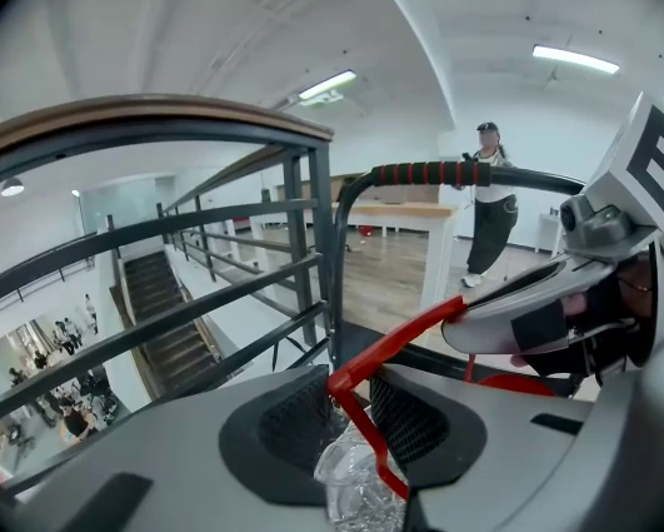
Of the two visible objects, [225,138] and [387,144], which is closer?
[225,138]

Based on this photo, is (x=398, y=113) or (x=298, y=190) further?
(x=398, y=113)

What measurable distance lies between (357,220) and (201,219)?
22.13 inches

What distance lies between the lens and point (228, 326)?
172.9cm

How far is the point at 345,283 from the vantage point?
1.88m

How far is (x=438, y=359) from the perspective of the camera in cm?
28.1

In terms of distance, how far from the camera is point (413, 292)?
5.251 feet

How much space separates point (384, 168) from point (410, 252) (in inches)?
108.36

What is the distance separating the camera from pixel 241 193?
17.981 ft

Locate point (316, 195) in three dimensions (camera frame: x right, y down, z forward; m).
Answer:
(-0.048, -0.219, 0.576)

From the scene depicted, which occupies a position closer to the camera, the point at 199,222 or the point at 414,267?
the point at 199,222

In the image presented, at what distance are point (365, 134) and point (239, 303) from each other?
14.744 ft

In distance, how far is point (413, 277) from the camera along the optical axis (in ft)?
6.25

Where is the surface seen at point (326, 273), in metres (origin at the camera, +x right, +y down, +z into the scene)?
(-0.018, 0.027, 0.670)

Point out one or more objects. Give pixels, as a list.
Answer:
- person [489, 207]

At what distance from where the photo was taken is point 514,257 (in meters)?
2.34

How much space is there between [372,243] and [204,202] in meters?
4.91

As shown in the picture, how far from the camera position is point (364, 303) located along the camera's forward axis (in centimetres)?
149.5
